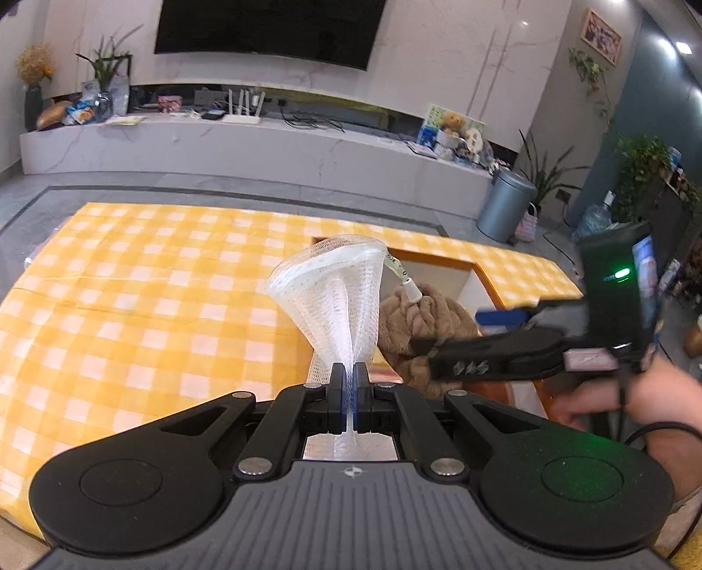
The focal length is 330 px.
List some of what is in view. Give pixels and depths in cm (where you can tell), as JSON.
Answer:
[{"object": "yellow checked table", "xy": [131, 307], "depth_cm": 35.4}, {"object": "cloth", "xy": [420, 319]}, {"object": "white mesh bag", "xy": [335, 298]}, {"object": "long white counter", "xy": [219, 145], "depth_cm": 149.1}, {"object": "grey bin", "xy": [504, 205], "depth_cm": 170.0}]

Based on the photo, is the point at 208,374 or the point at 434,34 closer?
the point at 208,374

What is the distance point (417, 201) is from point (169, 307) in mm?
1686

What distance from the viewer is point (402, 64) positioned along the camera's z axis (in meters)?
1.517

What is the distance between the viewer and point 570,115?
1717 mm

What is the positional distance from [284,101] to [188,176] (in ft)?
2.245

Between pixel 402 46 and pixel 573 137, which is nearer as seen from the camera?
pixel 402 46

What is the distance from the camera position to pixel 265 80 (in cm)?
150.5

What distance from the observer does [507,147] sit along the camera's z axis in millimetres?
1898

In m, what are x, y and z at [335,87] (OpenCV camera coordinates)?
(-0.096, -1.160, 1.587)

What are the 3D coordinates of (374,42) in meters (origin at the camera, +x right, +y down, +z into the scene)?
(0.113, -1.310, 1.348)

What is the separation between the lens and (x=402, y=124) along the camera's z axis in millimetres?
1798

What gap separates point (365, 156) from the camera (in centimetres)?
164.8

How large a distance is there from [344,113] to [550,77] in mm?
1446

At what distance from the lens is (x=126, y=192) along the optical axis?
4.256 feet

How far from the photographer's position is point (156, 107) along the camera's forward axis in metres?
1.465

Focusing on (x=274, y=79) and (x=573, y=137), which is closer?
(x=274, y=79)

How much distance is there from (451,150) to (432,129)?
0.176m
